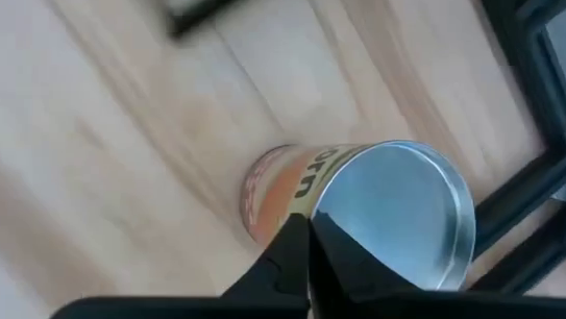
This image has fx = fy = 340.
- further back: the orange corn can near (390,207) or the surface at (242,115): the surface at (242,115)
- d(the surface at (29,316), the surface at (242,115)): 6.4 inches
- the surface at (139,107) camera range: 7.2 inches
- camera range to the surface at (278,16): 7.9 inches
- closer to camera (the surface at (108,224) vs the surface at (410,211)): the surface at (410,211)
- Euclidean the surface at (278,16)–the orange corn can near (390,207): 5.2 inches
- distance camera to the surface at (228,192): 7.9 inches
